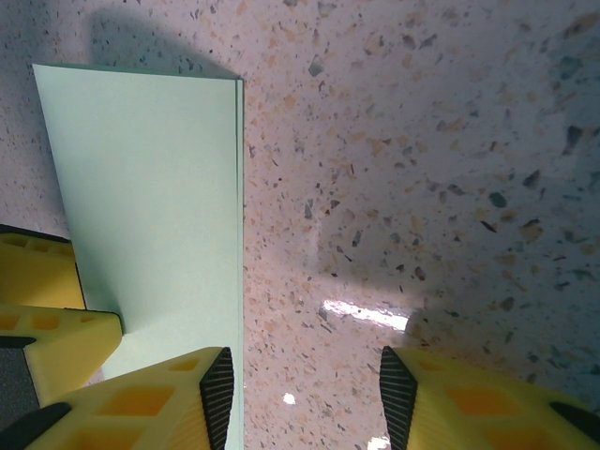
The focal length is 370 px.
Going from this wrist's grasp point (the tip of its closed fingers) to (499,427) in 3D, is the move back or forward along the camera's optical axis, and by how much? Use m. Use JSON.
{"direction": "back", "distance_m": 0.036}

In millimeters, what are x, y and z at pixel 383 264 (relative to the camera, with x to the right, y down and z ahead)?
(21, 9, 92)

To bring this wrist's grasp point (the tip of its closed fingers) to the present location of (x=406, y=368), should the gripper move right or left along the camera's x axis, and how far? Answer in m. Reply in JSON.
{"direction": "right", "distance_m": 0.020}

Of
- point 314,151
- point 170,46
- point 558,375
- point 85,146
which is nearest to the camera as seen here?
point 558,375

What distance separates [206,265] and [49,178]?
0.152 metres

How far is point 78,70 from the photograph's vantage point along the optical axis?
0.129 m

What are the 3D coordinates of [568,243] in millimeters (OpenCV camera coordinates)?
(49, 3, 66)

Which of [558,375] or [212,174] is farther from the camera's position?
[212,174]

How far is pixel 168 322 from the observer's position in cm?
15.9

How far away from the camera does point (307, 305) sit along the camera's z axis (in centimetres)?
11.3

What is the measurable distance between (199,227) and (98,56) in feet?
0.274

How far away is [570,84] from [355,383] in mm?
91

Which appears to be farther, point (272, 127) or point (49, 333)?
point (49, 333)

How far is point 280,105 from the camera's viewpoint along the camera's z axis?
0.321ft

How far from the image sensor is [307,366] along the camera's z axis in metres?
0.122

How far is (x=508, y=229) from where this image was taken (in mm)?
72

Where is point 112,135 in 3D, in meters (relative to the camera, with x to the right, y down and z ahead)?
(-0.069, -0.034, 0.134)

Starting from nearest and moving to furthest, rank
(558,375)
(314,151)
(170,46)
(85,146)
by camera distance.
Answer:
(558,375)
(314,151)
(170,46)
(85,146)

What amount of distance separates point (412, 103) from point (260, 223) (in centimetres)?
5.9

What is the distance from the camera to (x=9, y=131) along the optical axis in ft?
0.795

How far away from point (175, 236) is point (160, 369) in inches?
2.84

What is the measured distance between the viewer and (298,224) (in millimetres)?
106

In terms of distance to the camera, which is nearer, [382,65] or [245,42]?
[382,65]

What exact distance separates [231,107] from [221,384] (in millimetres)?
76

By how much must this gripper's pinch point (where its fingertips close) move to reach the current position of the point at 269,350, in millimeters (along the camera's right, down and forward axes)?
(-13, 9, 39)

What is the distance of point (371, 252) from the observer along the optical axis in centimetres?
9.3

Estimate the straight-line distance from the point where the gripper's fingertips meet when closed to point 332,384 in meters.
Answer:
0.030
